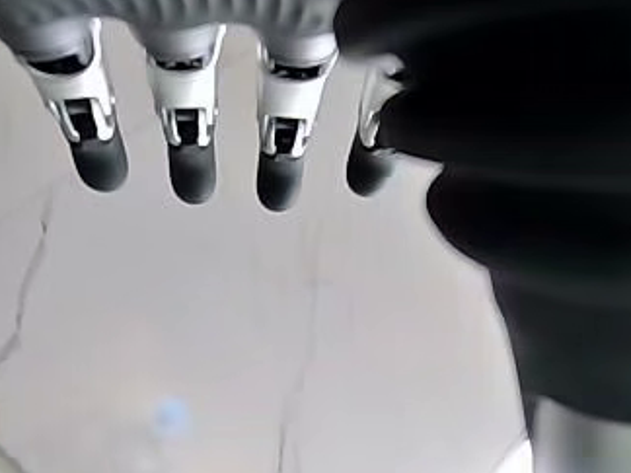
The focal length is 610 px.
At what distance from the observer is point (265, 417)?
2.975ft

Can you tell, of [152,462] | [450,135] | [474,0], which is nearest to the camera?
[474,0]

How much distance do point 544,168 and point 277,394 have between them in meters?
0.886

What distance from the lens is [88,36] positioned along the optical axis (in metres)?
0.116

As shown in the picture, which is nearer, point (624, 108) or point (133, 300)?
point (624, 108)

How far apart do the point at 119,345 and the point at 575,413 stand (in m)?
0.820

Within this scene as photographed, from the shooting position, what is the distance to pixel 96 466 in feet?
2.580

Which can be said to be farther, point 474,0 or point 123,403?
point 123,403

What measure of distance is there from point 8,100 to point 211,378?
517 millimetres

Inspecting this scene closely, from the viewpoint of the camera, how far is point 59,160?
3.056 feet

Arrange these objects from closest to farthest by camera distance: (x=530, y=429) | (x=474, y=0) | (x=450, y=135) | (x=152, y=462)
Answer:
(x=474, y=0) < (x=450, y=135) < (x=530, y=429) < (x=152, y=462)

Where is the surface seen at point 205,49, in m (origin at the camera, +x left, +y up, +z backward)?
(0.033, 0.053, -0.186)

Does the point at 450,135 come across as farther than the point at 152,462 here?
No

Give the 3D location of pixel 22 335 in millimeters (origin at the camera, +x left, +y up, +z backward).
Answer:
(410, -137, -815)

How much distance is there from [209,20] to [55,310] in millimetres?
837

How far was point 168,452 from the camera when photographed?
32.69 inches

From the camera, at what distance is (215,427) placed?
0.871 m

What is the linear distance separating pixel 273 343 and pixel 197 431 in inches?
7.31

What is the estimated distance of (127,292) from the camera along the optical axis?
2.938 feet

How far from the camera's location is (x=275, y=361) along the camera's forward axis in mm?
946

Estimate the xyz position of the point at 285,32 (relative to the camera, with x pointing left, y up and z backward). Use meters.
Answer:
(0.005, 0.031, -0.101)

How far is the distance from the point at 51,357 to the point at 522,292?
0.826 meters

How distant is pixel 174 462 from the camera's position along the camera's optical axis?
2.720 ft
